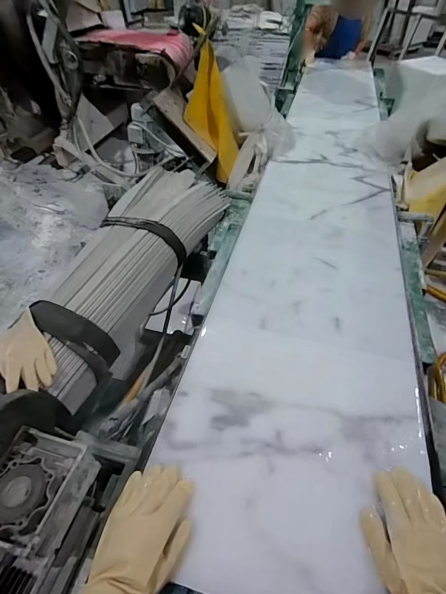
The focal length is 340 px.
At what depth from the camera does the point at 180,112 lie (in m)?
1.258

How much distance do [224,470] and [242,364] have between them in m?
0.202

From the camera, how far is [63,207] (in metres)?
2.317

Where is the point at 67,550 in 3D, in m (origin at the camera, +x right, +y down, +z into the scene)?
(-0.231, 0.378, 0.514)

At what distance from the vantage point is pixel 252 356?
2.305 ft

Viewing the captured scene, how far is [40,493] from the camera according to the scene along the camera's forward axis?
479 millimetres

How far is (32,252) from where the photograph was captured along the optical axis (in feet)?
6.782

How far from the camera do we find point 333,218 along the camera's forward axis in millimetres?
1034

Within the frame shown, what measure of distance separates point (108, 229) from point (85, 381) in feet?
1.581

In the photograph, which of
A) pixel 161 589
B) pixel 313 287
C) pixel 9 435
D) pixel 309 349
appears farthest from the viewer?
pixel 313 287

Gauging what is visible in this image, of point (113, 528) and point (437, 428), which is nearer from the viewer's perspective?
point (113, 528)

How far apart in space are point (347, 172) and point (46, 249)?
176.8 centimetres

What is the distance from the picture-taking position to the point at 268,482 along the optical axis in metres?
0.549

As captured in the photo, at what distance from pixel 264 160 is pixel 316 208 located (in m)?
0.397

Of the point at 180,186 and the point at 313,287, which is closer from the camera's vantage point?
the point at 313,287

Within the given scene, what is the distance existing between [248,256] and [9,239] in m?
1.891

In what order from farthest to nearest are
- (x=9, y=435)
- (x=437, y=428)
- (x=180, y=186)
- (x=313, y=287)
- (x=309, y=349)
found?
1. (x=180, y=186)
2. (x=437, y=428)
3. (x=313, y=287)
4. (x=309, y=349)
5. (x=9, y=435)

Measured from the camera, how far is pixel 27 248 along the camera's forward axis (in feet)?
6.858

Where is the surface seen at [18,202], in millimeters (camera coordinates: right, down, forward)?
(-1379, -640, 2293)

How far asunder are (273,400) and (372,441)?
0.597 feet

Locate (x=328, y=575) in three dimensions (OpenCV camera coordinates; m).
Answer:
(0.146, 0.386, 0.472)

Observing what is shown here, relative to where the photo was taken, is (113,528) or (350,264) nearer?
(113,528)

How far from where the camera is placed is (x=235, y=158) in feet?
4.430
